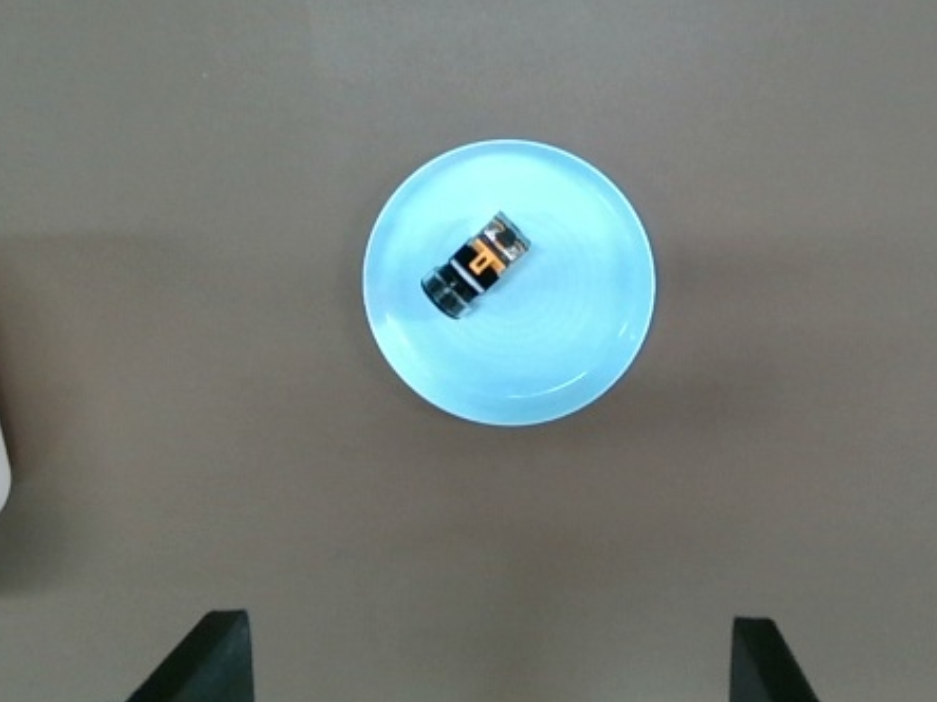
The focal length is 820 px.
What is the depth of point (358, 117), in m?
0.506
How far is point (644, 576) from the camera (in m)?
0.591
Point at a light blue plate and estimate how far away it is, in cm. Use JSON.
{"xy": [555, 335], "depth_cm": 54.1}
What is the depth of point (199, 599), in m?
0.597
